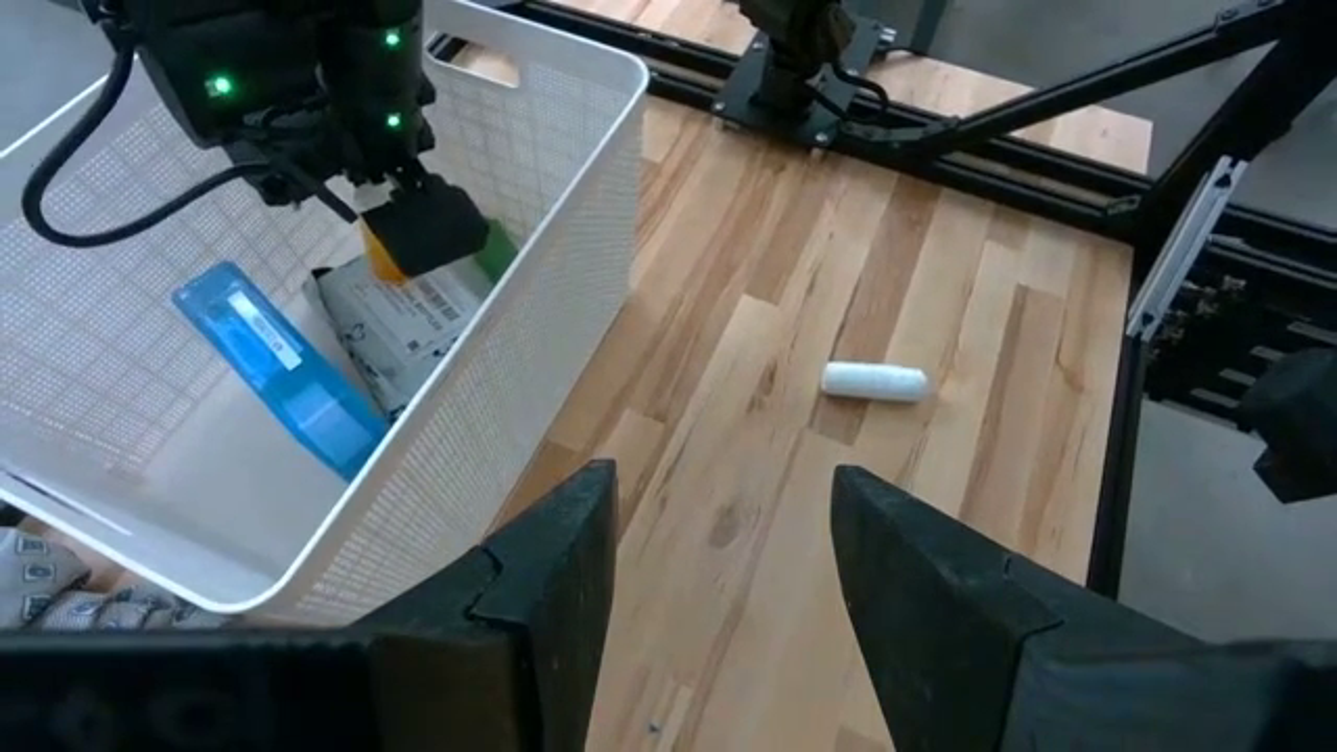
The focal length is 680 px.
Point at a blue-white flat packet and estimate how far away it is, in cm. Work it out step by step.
Pixel: (274, 366)
Edges: (255, 393), (308, 340)
Apparent size = √((308 − 255)² + (393 − 340)²) = 75 px
Real size ≈ 4.2 cm
Depth = focal length × real size / apparent size = 680 × 4.2 / 75 = 38.1 cm
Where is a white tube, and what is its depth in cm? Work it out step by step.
Pixel: (874, 381)
Edges: (821, 378), (930, 386)
Apparent size = √((930 − 821)² + (386 − 378)²) = 109 px
Real size ≈ 8.5 cm
Depth = focal length × real size / apparent size = 680 × 8.5 / 109 = 53.0 cm
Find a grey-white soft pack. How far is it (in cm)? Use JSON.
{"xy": [397, 324], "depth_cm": 51.7}
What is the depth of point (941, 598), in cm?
7.2
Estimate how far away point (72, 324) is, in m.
0.429
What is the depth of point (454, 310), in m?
0.531
